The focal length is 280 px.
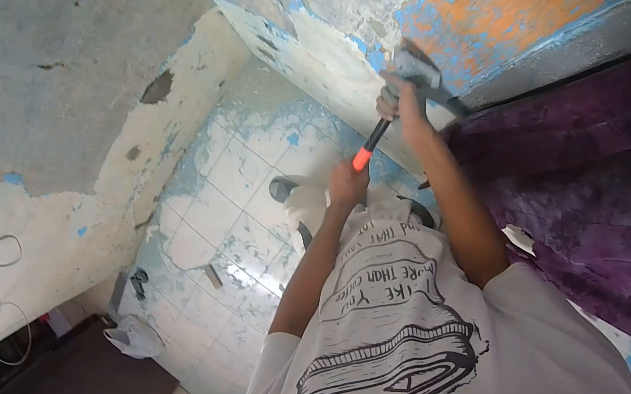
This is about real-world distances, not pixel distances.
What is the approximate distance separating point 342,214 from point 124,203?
4.174 ft

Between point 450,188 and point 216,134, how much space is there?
141.5 cm

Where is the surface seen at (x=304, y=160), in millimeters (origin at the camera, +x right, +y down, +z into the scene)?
(-63, -195, 1509)

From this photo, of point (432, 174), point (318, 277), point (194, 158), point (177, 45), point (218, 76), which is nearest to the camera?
point (432, 174)

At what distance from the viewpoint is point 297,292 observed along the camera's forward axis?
0.436 metres

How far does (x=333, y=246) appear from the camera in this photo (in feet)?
1.645

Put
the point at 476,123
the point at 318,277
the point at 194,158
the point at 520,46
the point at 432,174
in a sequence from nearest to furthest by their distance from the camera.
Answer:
the point at 520,46 < the point at 476,123 < the point at 432,174 < the point at 318,277 < the point at 194,158

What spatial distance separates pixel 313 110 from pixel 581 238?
1.349 m

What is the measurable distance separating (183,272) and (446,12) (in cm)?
182.6

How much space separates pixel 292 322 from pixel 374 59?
1.681 ft

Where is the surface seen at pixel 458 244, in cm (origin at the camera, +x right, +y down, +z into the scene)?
(21.7, 7.3, 38.4)

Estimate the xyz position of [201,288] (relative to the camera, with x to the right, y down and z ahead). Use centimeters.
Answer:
(-74.0, 57.6, 162.6)

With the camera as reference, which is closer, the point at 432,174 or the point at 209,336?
the point at 432,174

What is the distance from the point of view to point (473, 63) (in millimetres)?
300

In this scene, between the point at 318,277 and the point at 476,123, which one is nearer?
the point at 476,123

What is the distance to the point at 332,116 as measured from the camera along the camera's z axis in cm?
145.2

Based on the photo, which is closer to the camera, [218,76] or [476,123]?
[476,123]

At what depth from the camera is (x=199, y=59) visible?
3.507ft

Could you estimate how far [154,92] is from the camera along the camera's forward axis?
96.1 centimetres

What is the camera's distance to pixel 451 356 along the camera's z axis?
19.2 cm

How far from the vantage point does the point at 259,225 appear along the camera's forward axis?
155.8 centimetres

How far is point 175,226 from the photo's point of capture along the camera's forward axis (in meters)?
1.604

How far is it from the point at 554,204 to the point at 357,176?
0.440 meters
